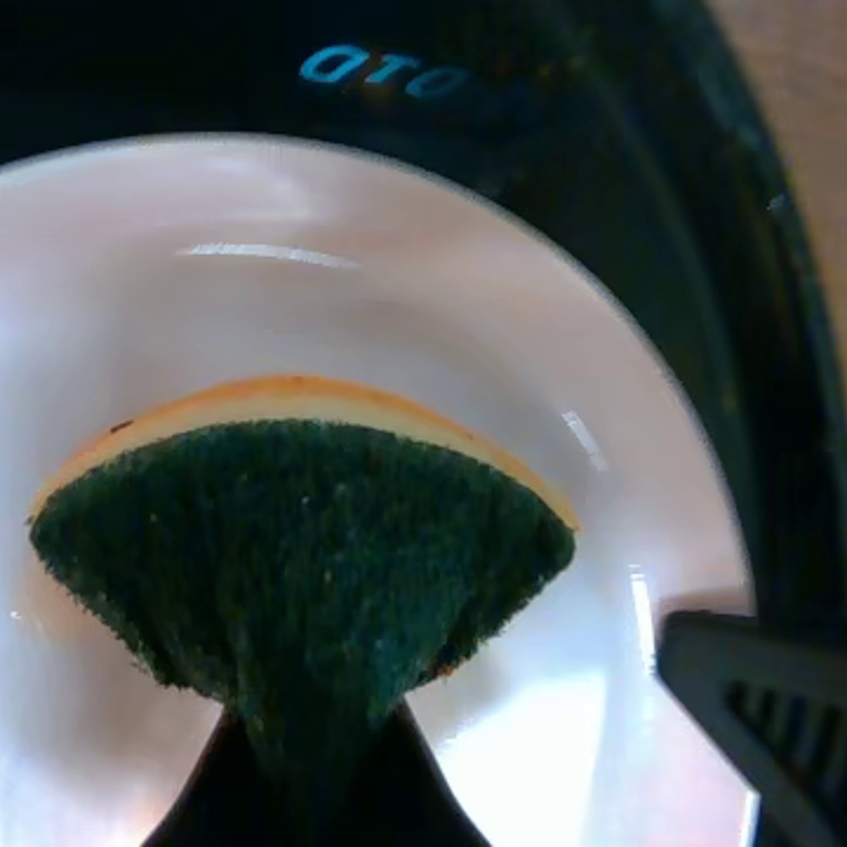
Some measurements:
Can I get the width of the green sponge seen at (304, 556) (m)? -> approximately 0.037 m
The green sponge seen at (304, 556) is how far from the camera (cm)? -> approximately 7.7 cm
